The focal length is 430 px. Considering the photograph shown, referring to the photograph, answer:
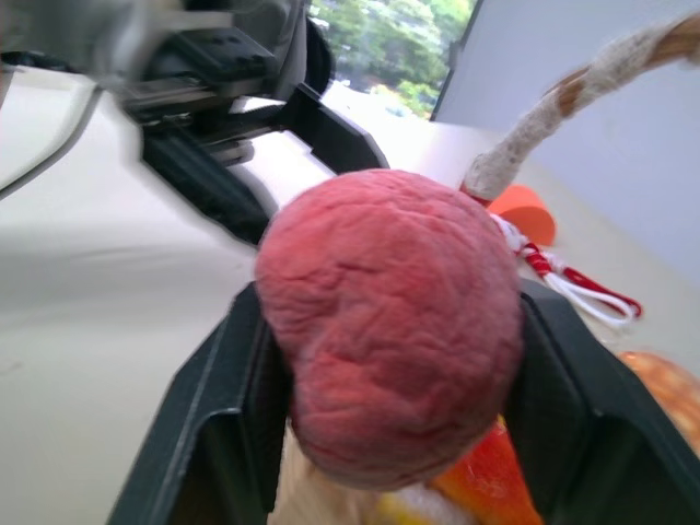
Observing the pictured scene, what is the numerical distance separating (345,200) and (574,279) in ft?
1.529

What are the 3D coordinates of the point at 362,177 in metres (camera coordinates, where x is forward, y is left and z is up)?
(0.075, -0.003, 0.015)

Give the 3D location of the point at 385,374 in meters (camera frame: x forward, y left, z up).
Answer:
(0.062, -0.006, -0.016)

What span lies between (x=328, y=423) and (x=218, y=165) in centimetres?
11.5

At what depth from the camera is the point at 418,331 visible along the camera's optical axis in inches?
2.44

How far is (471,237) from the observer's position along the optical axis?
7.1 centimetres

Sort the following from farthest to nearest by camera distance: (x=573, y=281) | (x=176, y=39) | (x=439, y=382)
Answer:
(x=573, y=281)
(x=176, y=39)
(x=439, y=382)

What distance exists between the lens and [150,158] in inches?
6.01

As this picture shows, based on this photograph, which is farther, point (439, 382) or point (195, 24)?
point (195, 24)

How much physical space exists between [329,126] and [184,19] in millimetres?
73

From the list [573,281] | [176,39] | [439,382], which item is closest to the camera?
[439,382]

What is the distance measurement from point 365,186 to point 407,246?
1.4 centimetres

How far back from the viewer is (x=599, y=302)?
453 millimetres

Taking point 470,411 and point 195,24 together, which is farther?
point 195,24

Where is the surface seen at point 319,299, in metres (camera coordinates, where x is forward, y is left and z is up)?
(0.066, 0.004, -0.006)

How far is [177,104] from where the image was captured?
157 mm

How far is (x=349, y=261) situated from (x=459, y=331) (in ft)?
0.064

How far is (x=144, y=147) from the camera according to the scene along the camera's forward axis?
0.502 ft

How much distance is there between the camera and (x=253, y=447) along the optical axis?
0.198 ft

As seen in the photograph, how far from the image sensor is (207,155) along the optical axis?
154mm

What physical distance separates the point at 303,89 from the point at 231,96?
40 millimetres

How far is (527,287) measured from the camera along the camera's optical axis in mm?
75

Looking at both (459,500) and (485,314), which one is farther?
(459,500)
